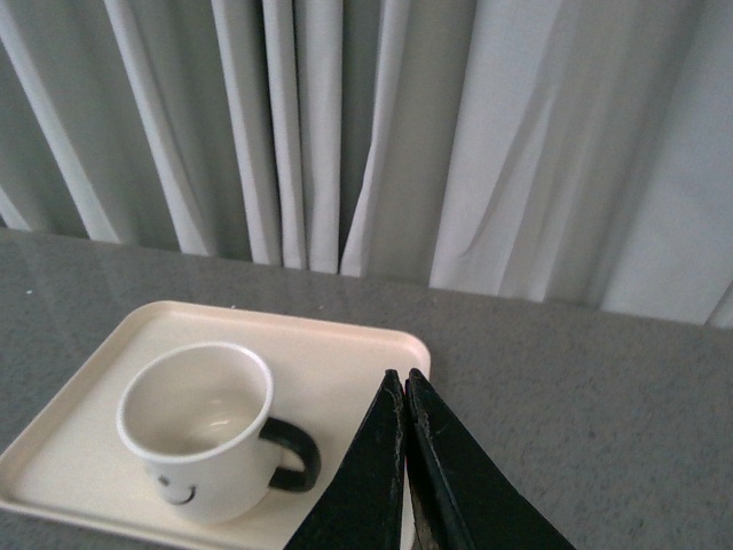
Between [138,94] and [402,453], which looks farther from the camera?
[138,94]

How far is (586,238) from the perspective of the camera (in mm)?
466

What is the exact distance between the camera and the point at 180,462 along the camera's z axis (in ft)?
0.820

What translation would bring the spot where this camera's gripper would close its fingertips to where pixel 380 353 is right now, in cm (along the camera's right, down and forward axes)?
(0.5, 4.8, 34.1)

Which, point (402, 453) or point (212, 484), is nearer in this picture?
point (402, 453)

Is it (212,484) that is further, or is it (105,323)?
(105,323)

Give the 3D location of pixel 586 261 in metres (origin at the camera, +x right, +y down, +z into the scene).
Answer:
(0.234, -0.020, 0.484)

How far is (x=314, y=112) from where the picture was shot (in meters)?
0.427

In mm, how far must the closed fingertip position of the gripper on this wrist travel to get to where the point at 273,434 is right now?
201

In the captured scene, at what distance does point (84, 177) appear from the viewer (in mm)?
537

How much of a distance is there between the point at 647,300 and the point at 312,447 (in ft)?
1.272

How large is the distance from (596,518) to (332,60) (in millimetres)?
410

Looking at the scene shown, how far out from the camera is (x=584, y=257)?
48.0cm

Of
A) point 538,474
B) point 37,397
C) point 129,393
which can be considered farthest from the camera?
point 37,397

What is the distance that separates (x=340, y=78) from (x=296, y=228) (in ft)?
0.564

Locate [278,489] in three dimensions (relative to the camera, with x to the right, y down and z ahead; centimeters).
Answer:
(-6.1, 14.6, 31.7)

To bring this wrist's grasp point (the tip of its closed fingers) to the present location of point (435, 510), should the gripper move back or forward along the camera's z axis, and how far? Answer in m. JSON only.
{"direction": "back", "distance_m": 0.029}

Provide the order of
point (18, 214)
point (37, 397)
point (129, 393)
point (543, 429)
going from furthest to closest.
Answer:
point (18, 214) > point (37, 397) > point (543, 429) > point (129, 393)

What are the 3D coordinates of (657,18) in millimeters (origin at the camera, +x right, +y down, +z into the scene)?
(216, -195, 336)

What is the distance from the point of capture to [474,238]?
1.525ft

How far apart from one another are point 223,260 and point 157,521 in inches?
13.23

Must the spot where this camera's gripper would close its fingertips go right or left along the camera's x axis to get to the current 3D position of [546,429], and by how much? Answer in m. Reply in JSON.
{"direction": "right", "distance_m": 0.140}

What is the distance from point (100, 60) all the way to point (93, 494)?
16.88 inches

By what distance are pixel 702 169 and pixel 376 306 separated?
0.323m

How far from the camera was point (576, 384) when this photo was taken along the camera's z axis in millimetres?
413

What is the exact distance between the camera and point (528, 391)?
407 mm

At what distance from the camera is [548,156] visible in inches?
15.63
